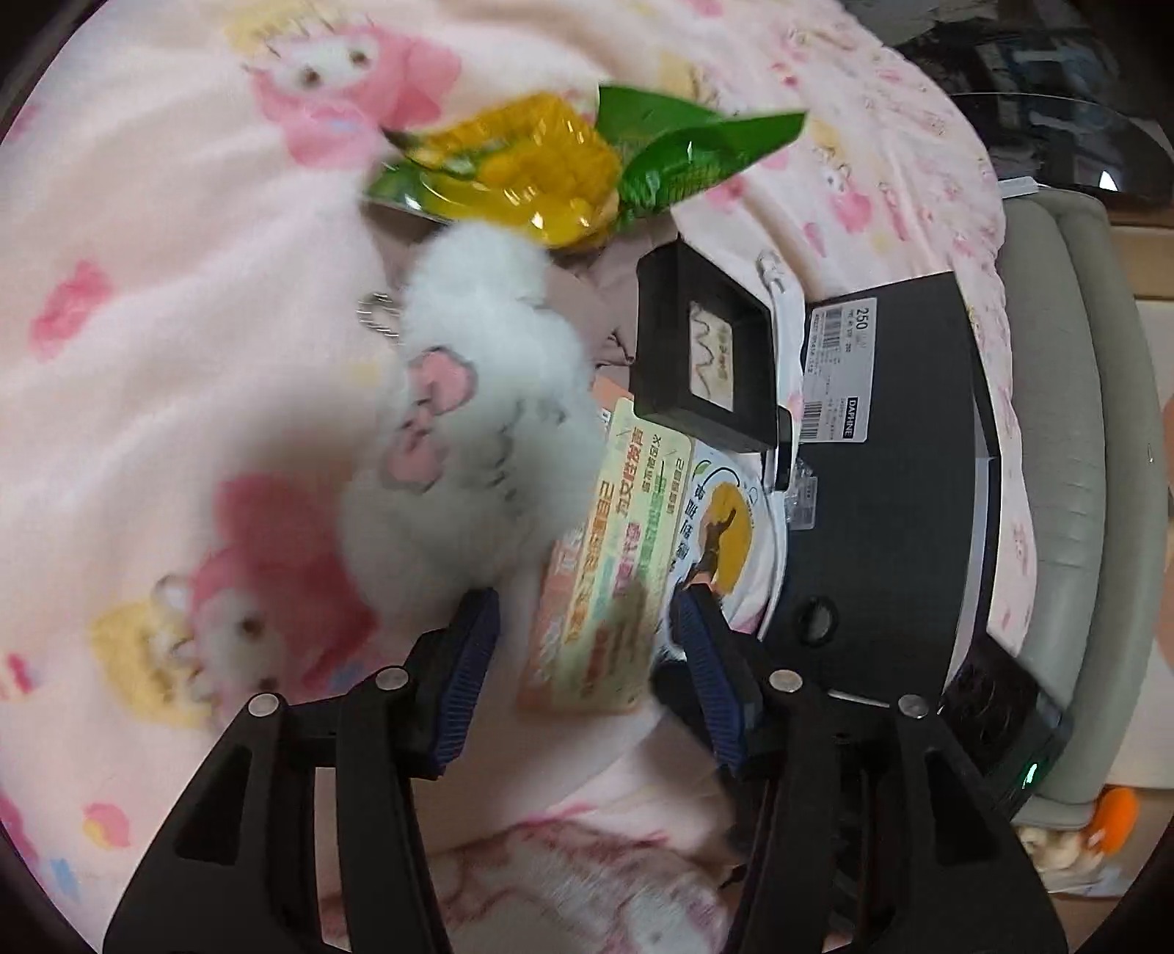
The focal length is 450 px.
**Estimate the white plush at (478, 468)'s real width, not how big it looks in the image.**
0.061 meters

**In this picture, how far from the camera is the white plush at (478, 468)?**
0.109 meters

